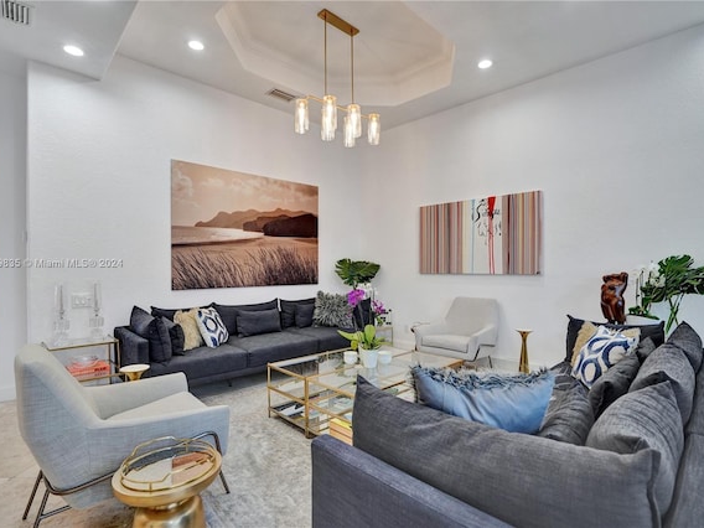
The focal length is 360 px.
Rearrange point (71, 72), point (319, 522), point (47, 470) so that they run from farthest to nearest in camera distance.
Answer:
point (71, 72), point (47, 470), point (319, 522)

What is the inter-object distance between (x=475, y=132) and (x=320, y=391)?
3.77 m

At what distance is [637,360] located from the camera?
6.29 feet

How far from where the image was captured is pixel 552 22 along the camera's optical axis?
10.5ft

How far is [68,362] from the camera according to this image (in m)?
3.42

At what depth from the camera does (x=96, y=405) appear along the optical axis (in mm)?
2123

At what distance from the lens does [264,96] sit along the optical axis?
15.2ft

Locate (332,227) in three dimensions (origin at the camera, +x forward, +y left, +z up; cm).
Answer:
(572, 29, 57)

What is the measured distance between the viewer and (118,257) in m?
3.77

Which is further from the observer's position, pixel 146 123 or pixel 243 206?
pixel 243 206

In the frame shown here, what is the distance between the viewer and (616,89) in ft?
12.0

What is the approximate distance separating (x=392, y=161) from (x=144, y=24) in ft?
11.5

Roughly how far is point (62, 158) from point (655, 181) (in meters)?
5.64

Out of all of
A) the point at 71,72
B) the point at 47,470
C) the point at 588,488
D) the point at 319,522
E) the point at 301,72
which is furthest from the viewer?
the point at 301,72

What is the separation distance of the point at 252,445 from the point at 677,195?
4282 millimetres

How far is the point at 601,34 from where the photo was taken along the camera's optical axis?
11.0ft

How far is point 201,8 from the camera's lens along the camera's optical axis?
305cm

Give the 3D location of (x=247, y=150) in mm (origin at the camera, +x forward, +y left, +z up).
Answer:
(4750, 1349, 1466)

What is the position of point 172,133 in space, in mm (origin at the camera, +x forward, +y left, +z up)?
(4134, 2000, 1463)

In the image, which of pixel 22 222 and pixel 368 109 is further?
pixel 368 109

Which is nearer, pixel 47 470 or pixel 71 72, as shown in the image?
pixel 47 470

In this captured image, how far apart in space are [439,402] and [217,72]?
14.0 feet

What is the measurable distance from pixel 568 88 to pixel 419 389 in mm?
4245
